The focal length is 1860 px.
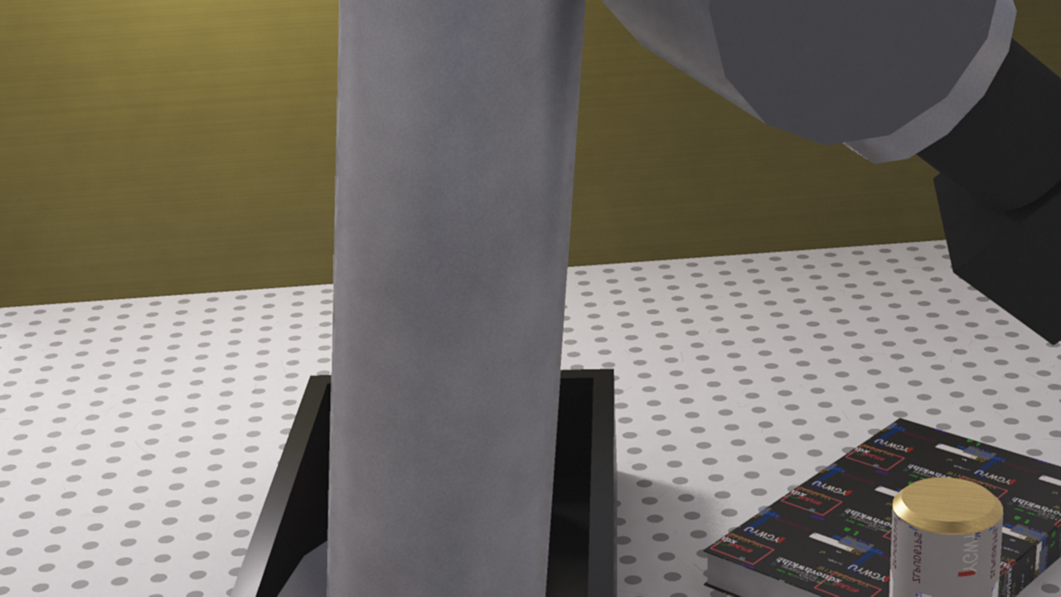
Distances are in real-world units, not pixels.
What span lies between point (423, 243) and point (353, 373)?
5.5 centimetres

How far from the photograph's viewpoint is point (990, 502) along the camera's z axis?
2.975 feet

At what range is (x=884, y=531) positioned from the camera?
3.620ft

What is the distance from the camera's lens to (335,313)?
59.6 cm

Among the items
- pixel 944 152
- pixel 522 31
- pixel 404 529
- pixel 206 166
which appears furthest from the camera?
pixel 206 166

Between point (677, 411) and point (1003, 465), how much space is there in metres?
0.24

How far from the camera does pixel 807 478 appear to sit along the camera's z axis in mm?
1219

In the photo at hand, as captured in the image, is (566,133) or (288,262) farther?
(288,262)

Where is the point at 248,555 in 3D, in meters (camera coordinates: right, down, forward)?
(-0.153, 0.139, 1.009)

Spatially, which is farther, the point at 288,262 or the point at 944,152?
the point at 288,262

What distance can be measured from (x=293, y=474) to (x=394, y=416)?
0.52 m

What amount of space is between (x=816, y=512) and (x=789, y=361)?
27.6cm

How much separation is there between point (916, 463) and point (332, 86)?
0.59 meters

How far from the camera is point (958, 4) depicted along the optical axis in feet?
1.89

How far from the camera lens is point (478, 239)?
0.56 meters

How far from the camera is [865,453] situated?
1197 mm

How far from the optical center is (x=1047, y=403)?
1.31 metres

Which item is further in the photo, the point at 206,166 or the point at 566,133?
the point at 206,166

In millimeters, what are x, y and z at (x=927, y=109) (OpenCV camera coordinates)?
(125, -60, 587)

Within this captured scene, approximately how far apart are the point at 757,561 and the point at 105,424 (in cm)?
51.4

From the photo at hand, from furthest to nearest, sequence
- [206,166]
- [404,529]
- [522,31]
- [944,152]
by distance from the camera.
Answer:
[206,166] > [944,152] > [404,529] > [522,31]

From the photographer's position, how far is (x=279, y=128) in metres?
1.52

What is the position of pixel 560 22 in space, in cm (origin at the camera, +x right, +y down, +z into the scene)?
(0.9, -8.2, 55.4)
